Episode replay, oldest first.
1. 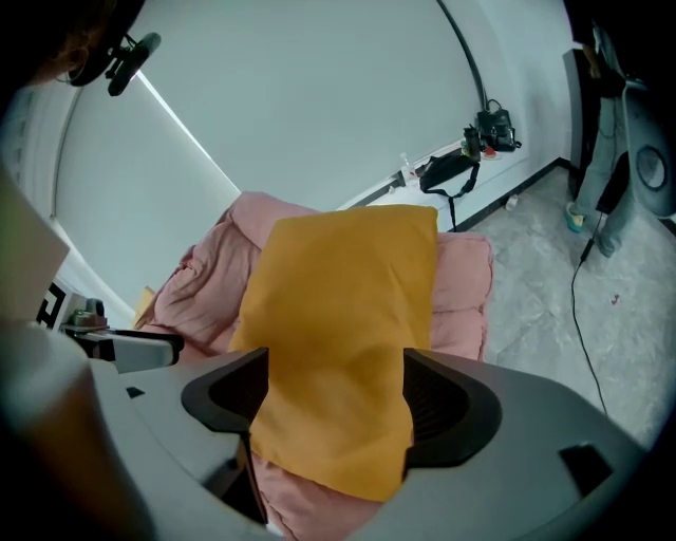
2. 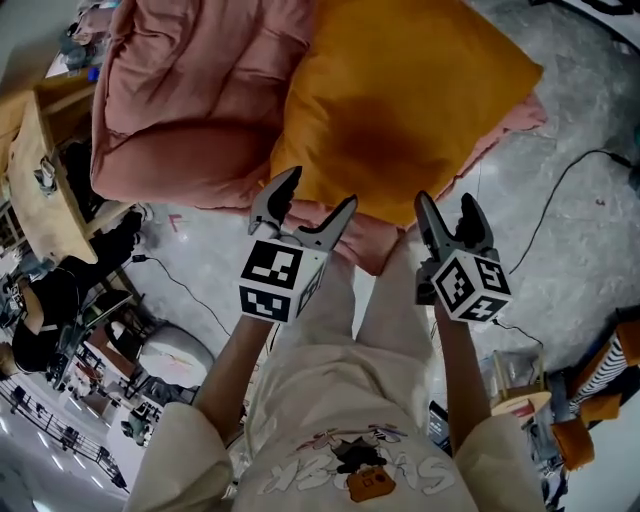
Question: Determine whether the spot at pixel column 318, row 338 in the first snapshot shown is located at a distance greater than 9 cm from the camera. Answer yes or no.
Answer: yes

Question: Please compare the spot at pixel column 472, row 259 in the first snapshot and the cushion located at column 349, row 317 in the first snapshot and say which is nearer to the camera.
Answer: the cushion located at column 349, row 317 in the first snapshot

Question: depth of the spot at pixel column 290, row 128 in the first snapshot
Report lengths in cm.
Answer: 58.7 cm

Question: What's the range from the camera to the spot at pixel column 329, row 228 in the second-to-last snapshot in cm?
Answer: 28.0 cm

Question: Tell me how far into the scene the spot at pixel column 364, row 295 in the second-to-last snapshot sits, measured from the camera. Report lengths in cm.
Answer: 19.7 cm

